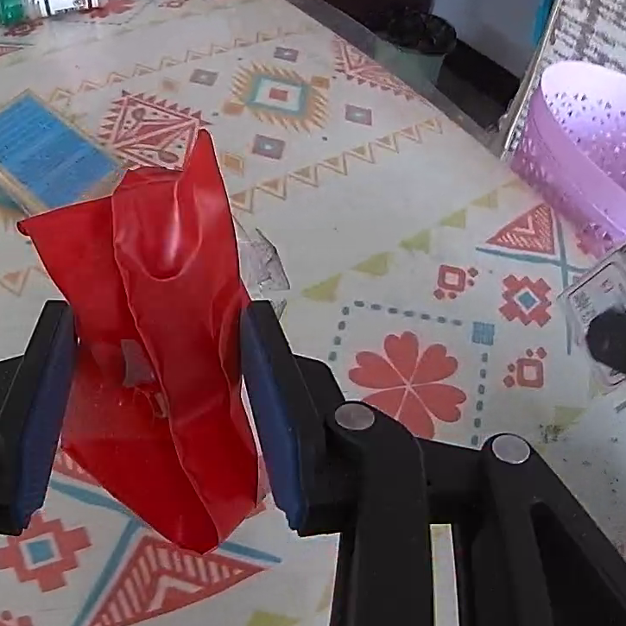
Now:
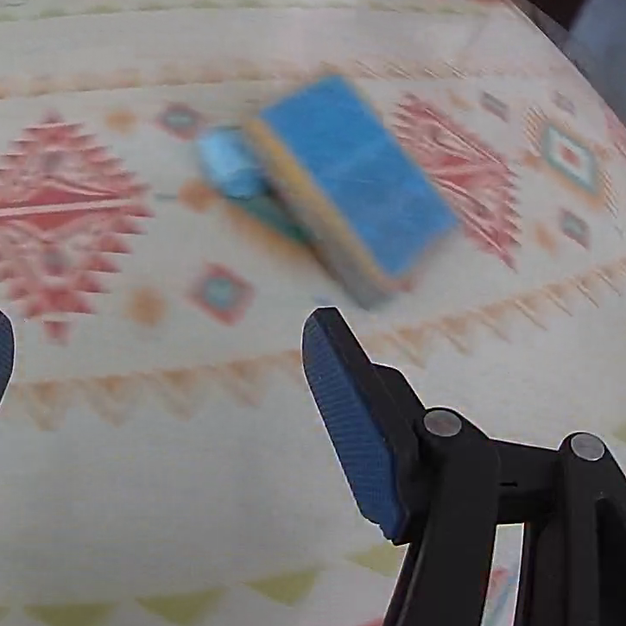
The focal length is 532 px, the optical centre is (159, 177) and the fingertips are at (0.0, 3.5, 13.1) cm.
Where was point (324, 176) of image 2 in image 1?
[10, 163]
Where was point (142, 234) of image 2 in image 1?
out of view
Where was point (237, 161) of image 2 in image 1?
out of view
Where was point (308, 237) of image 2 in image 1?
[17, 204]
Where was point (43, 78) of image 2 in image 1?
out of view
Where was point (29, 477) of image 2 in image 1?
out of view
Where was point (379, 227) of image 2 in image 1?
[50, 184]
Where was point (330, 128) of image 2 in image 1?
[19, 132]
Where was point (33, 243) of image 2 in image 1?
out of view
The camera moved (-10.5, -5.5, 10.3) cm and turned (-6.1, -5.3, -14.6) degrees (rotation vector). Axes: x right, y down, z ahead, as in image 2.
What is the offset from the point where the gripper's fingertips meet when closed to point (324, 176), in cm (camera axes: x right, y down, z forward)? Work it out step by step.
Same point in image 1: (10, 163)
Lens distortion: small
With the camera's turn undone = (10, 163) rotated by (6.1, 5.3, 14.6) degrees = (75, 77)
Disparity in x = 75 - 324 = -249 px
Pixels from centre = 75 - 159 = -84 px
Depth = (focal length × move right - pixels from centre × move ahead) / disparity = (532 × (-10.5) - (-84) × 10.3) / (-249) = (-5586 - (-865.2)) / (-249) = -4720.8 / (-249) = 19.0 cm
Right of the camera ≈ 6.1 cm
Down from the camera ≈ -0.1 cm
From the fingertips = (right, down, depth) - fingertips = (6.1, -0.1, 19.0) - (0.0, 3.5, 13.1) = (6.1, -3.6, 5.9) cm
Would closing now pinch that exact spot? no
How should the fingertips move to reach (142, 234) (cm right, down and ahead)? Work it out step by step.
Same point in image 1: out of view, so can't triangulate
Estimated depth ≈ 19.8 cm
Right of the camera = (x - centre x) × depth / focal length = (142 - 159) × 19.8 / 532 = -0.6 cm
Down from the camera = (y - centre y) × depth / focal length = (234 - 177) × 19.8 / 532 = 2.1 cm
From the fingertips = (right, down, depth) - fingertips = (-0.6, 2.1, 19.8) - (0.0, 3.5, 13.1) = (-0.6, -1.4, 6.7) cm
Would closing now pinch that exact spot? no
